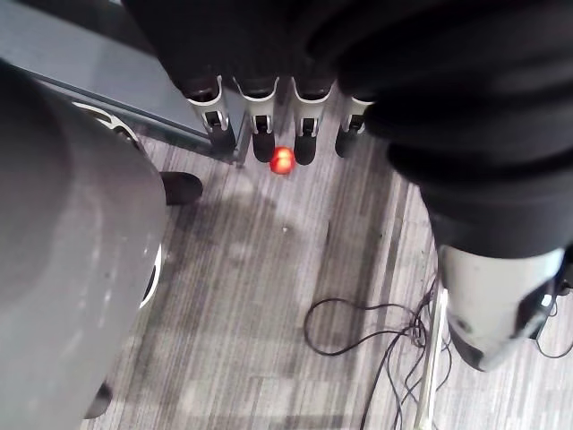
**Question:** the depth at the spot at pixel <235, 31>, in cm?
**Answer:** Maybe 6.7 cm.

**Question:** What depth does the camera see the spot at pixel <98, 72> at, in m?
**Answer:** About 0.407 m from the camera.

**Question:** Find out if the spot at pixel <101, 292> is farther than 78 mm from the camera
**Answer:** Yes.

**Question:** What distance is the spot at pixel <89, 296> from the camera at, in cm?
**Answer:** The depth is 14.9 cm.

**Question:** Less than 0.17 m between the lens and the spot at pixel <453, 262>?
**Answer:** Yes.

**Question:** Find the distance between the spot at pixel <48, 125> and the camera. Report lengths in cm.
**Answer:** Close to 12.2 cm.

